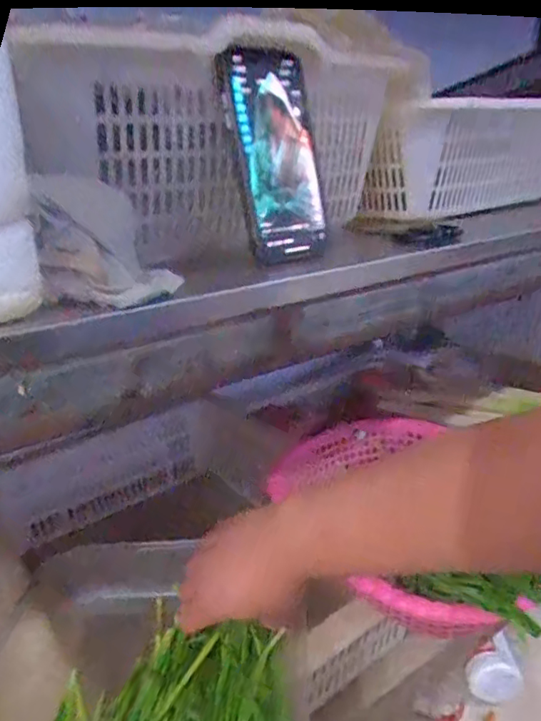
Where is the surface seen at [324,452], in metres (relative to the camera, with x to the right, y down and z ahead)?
(0.068, 0.116, 0.703)

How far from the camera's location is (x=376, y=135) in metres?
0.585

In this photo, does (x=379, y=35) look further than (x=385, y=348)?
No

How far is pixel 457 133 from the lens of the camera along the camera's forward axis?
558 millimetres

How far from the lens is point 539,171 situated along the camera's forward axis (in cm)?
70.6

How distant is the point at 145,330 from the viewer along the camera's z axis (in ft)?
1.130

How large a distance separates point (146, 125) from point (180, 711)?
1.403 ft

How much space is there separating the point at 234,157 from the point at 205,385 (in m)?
0.180

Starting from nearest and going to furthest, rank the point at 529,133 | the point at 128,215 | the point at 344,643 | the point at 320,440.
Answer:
the point at 128,215, the point at 344,643, the point at 529,133, the point at 320,440

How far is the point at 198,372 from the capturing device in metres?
0.379

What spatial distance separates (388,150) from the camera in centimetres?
59.5

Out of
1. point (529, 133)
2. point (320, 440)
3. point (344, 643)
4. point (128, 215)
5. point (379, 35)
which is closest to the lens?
point (128, 215)

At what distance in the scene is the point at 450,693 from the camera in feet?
2.919

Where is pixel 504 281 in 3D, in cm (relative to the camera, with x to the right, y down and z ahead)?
(24.2, -8.1, 57.7)

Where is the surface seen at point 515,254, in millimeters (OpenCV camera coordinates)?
(253, -110, 577)

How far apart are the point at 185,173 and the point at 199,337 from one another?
0.145 metres

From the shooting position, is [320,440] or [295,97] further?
[320,440]

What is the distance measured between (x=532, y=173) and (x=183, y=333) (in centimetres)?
55.5

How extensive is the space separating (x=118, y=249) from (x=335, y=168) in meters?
0.237

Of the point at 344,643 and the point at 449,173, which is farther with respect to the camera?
the point at 449,173

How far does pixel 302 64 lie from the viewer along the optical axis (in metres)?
0.456

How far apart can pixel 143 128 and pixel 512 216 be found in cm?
57.3

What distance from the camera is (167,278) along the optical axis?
1.299 feet
